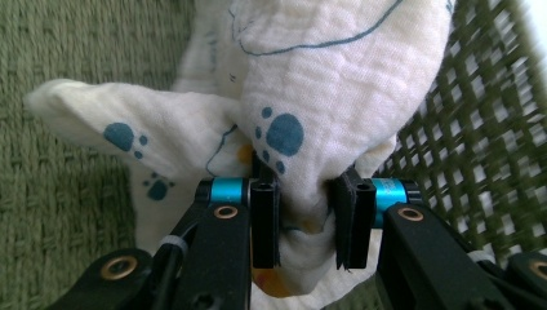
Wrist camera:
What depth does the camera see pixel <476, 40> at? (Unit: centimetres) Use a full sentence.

From where the picture was taken, pixel <476, 40> is about 13.3 cm away.

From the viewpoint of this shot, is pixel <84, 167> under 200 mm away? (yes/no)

Yes

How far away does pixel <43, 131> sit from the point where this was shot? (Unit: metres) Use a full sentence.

The distance from the camera to pixel <43, 131> is 0.139 m.

